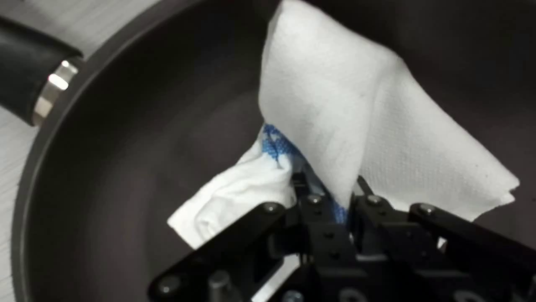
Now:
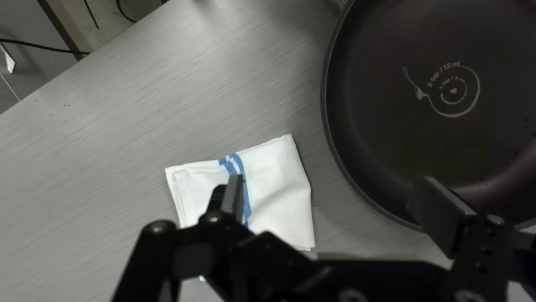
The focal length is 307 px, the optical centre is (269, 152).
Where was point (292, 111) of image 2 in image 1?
hidden
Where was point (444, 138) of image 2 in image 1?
out of view
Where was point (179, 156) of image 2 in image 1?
out of view
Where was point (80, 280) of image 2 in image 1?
out of view
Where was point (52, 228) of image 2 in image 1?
out of view
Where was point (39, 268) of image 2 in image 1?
out of view
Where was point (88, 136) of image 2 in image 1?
out of view
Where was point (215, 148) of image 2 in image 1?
out of view
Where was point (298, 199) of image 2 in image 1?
out of view
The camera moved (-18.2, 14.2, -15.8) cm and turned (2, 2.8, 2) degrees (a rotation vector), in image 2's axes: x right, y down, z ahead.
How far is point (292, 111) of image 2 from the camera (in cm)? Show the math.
In image 1: hidden, so can't triangulate
Estimated depth ≈ 36.6 cm
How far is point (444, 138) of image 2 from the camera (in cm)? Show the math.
In image 1: out of view, so can't triangulate
Estimated depth ≈ 35.8 cm
